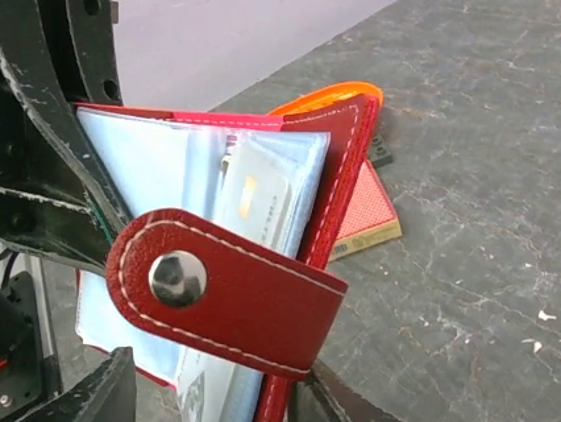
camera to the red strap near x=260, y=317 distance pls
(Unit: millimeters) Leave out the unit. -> 110
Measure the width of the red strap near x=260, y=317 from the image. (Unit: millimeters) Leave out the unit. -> 22
